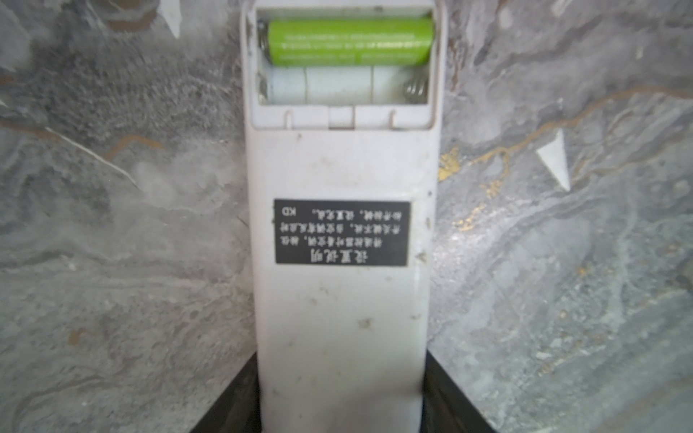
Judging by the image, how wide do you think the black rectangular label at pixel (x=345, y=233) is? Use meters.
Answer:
0.017 meters
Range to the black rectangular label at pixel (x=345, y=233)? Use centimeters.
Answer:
6.7 centimeters
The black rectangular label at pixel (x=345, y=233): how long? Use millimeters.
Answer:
37 millimeters
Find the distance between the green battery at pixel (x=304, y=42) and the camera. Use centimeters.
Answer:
6.3 centimeters
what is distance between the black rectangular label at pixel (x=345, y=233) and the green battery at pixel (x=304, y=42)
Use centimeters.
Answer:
4.8 centimeters
